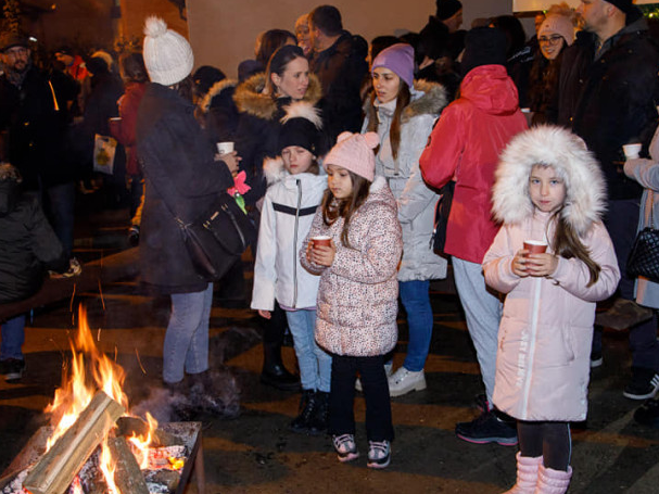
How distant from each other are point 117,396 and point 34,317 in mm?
3932

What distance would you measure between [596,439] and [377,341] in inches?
67.3

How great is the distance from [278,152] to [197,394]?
1958 millimetres

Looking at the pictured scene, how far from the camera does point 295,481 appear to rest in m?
4.42

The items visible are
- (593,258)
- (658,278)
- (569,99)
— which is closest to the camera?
(593,258)

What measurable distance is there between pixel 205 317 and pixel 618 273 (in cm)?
301

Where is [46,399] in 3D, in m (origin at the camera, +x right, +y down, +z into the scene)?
(-2.20, 1.18, 5.69)

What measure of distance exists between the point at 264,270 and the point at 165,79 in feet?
4.76

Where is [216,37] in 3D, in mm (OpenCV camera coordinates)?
(-1946, -3613, 12654)

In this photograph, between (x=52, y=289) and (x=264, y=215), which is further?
(x=52, y=289)

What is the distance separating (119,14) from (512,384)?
2698 centimetres

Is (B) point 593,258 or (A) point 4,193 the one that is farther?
(A) point 4,193

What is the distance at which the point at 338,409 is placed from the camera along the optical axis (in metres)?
4.57

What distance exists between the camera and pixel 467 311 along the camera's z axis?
478 centimetres

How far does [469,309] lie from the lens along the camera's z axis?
4.74 meters

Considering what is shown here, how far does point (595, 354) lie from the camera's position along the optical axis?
592cm

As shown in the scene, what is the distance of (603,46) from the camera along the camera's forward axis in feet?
17.5

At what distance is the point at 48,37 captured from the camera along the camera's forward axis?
2627cm

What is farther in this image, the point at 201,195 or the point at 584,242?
the point at 201,195

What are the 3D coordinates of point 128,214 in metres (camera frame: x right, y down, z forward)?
(-3.45, -0.56, 12.58)

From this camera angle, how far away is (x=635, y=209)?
17.4ft

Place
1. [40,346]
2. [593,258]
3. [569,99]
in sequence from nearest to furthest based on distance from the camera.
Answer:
[593,258] → [569,99] → [40,346]

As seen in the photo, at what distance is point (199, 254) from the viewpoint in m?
5.00
